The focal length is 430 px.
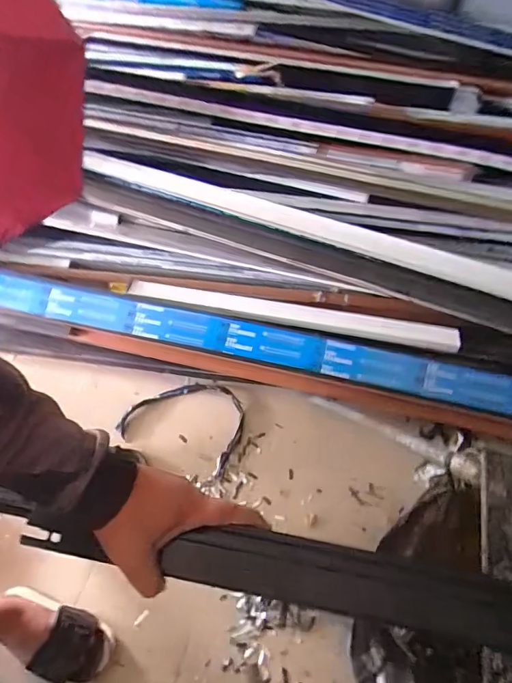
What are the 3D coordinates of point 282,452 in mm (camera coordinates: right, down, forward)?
(66, 271, 1055)

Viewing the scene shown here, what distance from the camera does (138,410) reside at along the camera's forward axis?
111.0cm

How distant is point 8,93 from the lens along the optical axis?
41.30 inches

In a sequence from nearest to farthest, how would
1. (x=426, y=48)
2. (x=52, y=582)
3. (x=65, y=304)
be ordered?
(x=52, y=582), (x=65, y=304), (x=426, y=48)

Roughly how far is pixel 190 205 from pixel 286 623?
3.288 ft

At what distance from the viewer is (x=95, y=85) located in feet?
4.350

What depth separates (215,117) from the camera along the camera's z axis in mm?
1294

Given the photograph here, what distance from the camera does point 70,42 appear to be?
1014mm

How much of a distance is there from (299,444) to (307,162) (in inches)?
30.70

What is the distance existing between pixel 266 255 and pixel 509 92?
0.928m

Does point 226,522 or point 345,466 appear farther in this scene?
point 345,466

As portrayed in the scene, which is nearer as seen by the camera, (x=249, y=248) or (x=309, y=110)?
(x=249, y=248)

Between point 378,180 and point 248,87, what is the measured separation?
578 millimetres

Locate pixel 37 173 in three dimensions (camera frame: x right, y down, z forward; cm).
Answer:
(-57.8, -44.5, 114.3)

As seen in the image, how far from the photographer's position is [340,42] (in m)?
1.498

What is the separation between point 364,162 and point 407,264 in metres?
0.354

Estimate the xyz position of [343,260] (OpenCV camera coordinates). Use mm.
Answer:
(219, -204, 1090)

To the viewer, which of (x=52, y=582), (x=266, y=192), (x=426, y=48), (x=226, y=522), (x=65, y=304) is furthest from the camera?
(x=426, y=48)

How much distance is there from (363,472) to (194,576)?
0.698 meters

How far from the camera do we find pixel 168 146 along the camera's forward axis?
1.297 metres

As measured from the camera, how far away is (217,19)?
61.45 inches

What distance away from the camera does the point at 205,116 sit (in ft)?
4.251

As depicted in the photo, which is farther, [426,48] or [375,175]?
[426,48]
